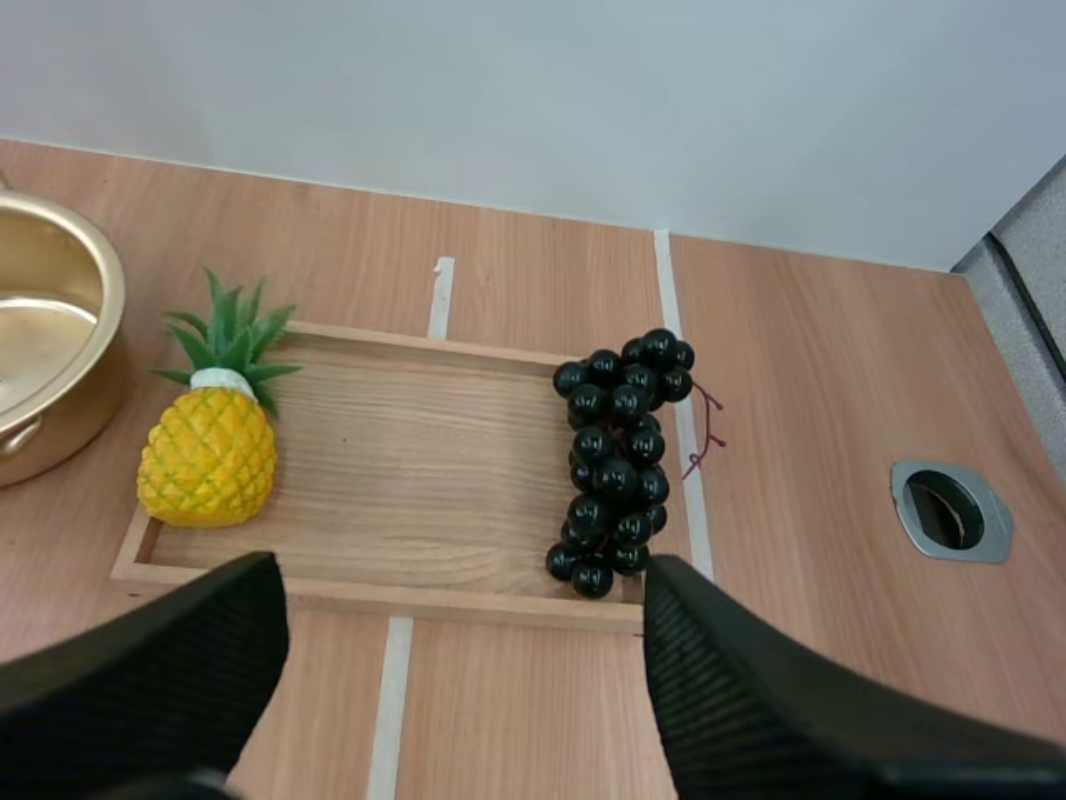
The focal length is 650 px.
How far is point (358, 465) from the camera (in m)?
0.36
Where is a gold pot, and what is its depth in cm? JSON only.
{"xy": [60, 270], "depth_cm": 36.1}
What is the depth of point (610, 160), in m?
0.46
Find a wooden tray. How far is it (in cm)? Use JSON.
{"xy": [423, 490], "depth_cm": 35.8}
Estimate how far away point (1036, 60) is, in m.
0.40
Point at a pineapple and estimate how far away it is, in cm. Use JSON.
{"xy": [209, 457], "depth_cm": 28.8}
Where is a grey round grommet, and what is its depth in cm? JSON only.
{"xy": [956, 520], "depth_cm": 41.8}
